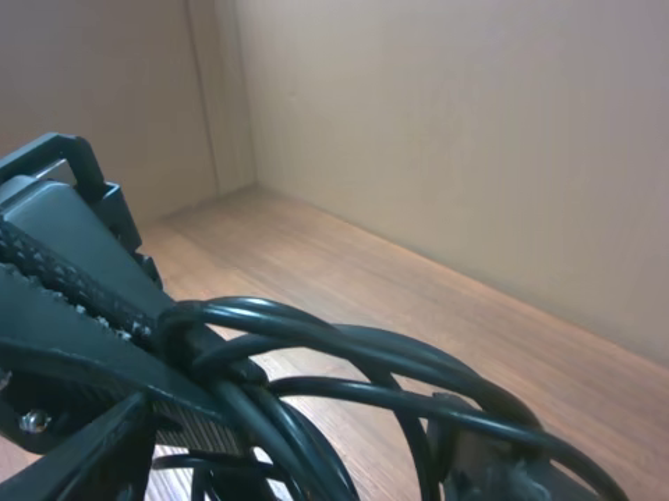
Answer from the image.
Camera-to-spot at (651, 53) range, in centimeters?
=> Close to 48.4 centimeters.
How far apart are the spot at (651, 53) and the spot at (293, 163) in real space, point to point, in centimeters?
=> It comes to 68.0 centimeters.
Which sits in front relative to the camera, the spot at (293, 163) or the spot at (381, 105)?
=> The spot at (381, 105) is in front.
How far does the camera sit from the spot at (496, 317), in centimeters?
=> Depth: 67.5 centimeters.
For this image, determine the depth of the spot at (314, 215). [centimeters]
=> The depth is 99.2 centimeters.
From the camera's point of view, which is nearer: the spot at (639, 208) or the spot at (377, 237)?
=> The spot at (639, 208).
